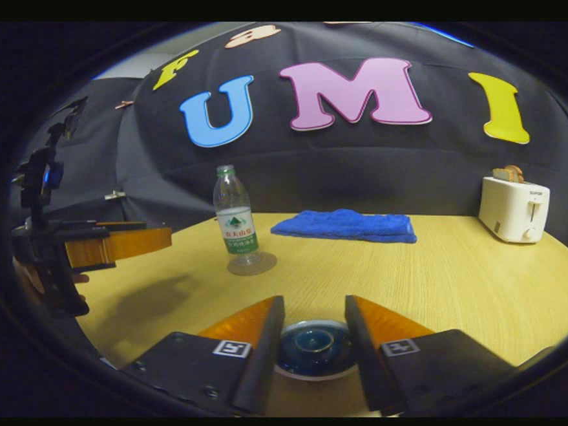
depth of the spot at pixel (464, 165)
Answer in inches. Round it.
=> 15
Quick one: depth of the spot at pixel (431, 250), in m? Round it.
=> 0.32
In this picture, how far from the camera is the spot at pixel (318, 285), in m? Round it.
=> 0.30
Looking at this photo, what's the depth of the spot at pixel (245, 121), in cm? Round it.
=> 58
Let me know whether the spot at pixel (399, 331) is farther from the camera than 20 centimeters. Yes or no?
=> no
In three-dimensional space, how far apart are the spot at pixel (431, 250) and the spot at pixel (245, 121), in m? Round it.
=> 0.63
